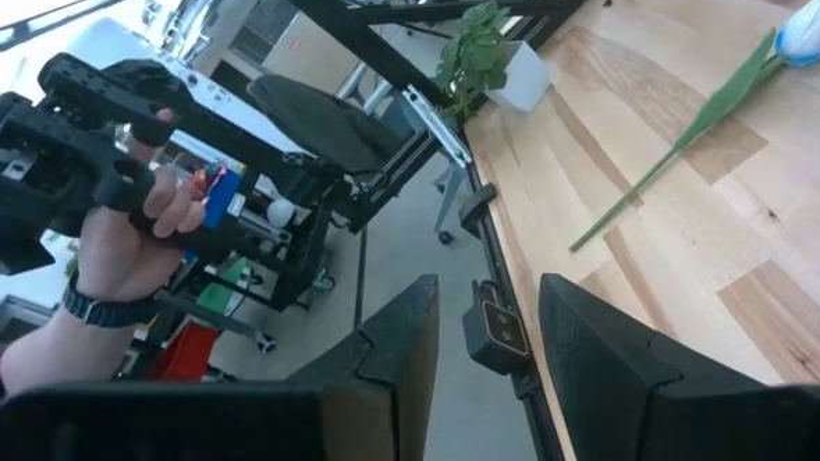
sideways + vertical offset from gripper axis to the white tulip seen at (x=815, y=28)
23.9cm right, 6.6cm up
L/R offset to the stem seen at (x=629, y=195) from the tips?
14.5cm right
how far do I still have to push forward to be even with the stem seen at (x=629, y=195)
roughly 27.0cm
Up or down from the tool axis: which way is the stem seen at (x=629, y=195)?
down
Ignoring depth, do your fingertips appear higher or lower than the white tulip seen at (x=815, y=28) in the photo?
lower
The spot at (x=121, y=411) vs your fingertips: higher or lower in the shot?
lower
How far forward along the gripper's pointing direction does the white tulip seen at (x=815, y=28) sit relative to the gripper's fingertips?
roughly 23.3cm
